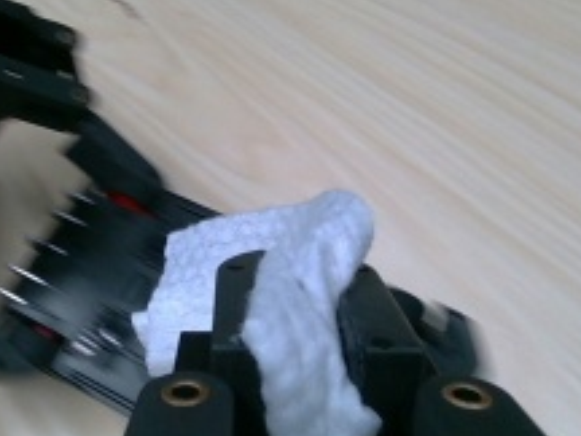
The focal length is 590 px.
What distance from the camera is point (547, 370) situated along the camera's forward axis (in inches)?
7.40

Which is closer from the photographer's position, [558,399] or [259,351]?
[259,351]

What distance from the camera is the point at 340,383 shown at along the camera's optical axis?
0.07 metres

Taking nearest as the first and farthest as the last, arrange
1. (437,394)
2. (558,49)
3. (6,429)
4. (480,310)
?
1. (437,394)
2. (6,429)
3. (480,310)
4. (558,49)

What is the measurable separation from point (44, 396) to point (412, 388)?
15.0cm

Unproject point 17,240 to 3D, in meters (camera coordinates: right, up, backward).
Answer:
(-0.110, -0.009, -0.226)

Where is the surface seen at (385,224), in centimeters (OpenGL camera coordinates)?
(3.6, -0.3, -22.8)

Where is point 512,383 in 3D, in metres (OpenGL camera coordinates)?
(0.068, -0.052, -0.185)

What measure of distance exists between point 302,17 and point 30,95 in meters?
0.18

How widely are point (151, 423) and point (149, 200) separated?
14.2 cm

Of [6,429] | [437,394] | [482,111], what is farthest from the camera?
[482,111]

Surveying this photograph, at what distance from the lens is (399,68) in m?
0.29

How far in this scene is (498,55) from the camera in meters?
0.30

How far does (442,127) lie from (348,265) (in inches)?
7.49

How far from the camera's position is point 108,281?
17.5 centimetres

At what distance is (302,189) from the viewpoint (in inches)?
9.50

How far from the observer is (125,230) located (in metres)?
0.18

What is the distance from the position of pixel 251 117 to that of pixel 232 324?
206 mm

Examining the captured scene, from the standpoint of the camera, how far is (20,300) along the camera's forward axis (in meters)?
0.17

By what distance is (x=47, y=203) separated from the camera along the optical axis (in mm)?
239

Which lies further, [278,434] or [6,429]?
[6,429]

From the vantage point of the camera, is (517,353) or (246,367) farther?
(517,353)

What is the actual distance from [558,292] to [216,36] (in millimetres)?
209
